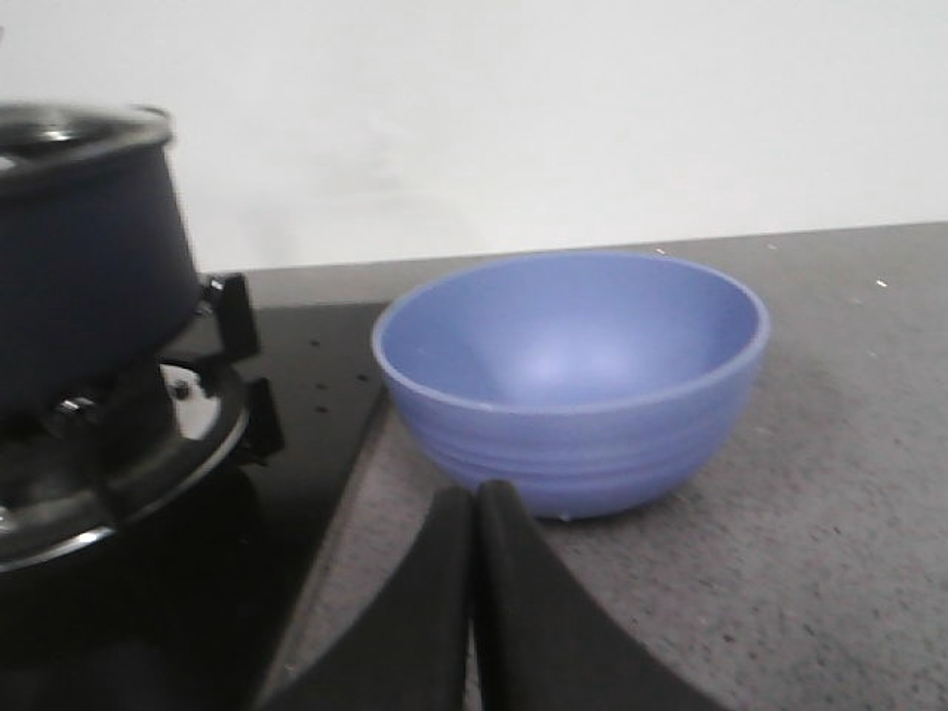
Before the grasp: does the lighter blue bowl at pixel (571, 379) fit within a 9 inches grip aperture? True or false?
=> True
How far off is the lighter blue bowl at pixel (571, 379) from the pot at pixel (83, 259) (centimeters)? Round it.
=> The actual distance between the pot at pixel (83, 259) and the lighter blue bowl at pixel (571, 379) is close to 21 centimeters.
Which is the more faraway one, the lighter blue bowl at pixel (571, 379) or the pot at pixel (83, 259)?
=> Of the lighter blue bowl at pixel (571, 379) and the pot at pixel (83, 259), the one sitting further away is the lighter blue bowl.
